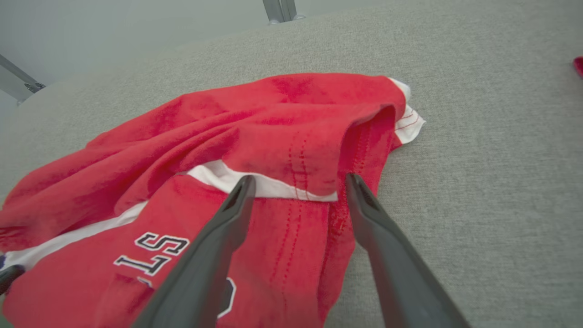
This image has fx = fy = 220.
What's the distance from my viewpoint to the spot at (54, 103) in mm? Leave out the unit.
346

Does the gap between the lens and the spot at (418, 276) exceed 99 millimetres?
No.

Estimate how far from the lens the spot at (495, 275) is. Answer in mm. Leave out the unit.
112

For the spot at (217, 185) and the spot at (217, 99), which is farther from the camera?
spot at (217, 99)

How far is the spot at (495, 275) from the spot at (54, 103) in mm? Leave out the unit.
564

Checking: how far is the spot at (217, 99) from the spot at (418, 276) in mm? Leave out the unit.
173

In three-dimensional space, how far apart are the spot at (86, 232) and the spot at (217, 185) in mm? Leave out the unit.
126

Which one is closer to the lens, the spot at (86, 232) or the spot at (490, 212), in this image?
spot at (490, 212)

